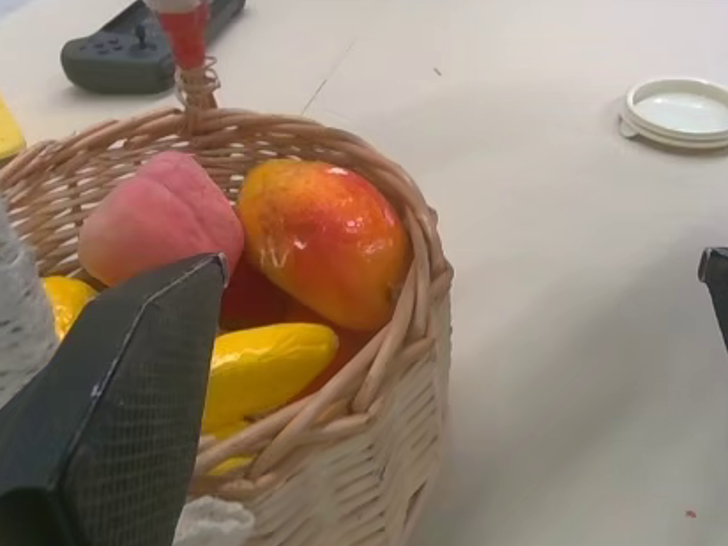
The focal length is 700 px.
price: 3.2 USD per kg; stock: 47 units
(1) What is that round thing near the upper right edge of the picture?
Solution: It looks like a shallow, round white lid or dish lying on the table.
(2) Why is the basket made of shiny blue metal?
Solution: It isn't metal or blue; the basket is woven from light tan wicker.
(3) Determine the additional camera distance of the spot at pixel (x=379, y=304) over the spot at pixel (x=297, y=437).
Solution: approx. 0.076m
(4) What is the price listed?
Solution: The price listed is 3.2 USD per kg.
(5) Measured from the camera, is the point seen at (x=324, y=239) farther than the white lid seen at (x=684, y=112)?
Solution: no
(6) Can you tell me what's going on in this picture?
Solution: A wicker basket holding pink, orange-red and yellow fruit-like items sits on a white table, with dark gripper fingers in the foreground and a few other objects around it.
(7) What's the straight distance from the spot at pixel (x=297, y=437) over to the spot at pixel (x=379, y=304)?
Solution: approx. 0.085m
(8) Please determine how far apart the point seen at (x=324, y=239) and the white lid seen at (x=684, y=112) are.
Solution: approx. 0.359m
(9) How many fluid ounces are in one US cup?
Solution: There are 8 US fluid ounces in one US cup.
